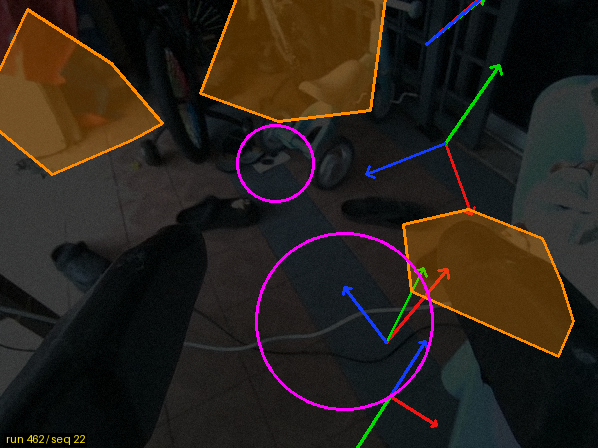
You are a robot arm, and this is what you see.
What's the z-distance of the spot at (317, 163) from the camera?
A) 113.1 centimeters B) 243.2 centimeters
A)
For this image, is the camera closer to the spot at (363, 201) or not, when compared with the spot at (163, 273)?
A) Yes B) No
B)
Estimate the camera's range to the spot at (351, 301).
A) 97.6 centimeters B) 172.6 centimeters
A)
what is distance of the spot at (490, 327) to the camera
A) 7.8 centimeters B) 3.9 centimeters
A)
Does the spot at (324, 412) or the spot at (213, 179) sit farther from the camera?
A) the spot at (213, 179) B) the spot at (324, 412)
A)
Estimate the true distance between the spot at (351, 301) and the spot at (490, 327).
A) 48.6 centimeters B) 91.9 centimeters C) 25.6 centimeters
B)
